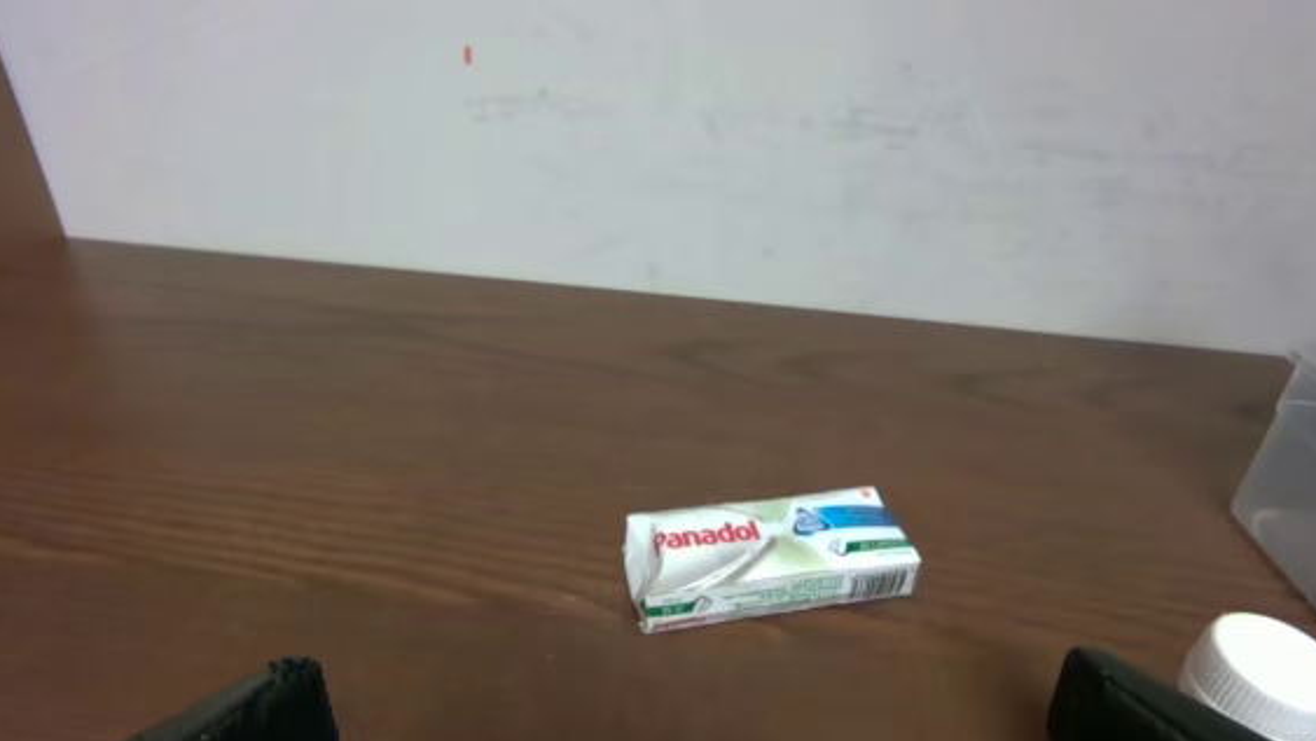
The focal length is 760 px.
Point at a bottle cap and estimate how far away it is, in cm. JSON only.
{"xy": [1263, 674], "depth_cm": 17.5}
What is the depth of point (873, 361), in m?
0.541
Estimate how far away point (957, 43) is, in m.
0.496
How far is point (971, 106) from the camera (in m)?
0.516
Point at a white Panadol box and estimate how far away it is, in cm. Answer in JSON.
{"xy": [739, 559], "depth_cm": 31.7}
